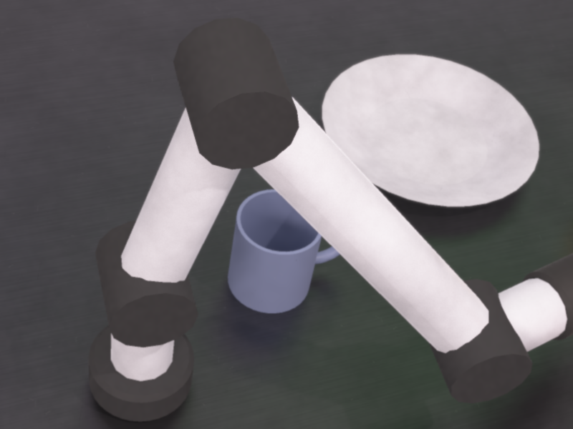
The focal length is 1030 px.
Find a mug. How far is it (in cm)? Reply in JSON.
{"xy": [268, 269], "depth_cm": 84.6}
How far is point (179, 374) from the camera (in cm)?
79.4
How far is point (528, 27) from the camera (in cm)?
122.6
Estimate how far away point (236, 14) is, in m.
1.17
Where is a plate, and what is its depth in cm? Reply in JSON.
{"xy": [431, 130], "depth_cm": 107.2}
